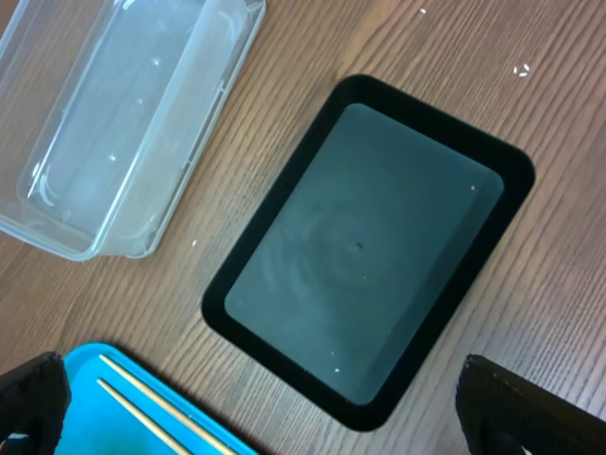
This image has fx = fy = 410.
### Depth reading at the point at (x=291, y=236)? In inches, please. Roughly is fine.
16 inches or so.

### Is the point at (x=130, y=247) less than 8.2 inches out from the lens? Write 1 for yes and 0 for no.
0

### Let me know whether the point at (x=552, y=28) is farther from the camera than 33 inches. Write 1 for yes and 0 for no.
0

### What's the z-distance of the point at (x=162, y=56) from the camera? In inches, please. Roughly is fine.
The point at (x=162, y=56) sits about 17 inches away.

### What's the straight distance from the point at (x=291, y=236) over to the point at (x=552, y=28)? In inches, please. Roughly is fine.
Straight line: 12 inches.

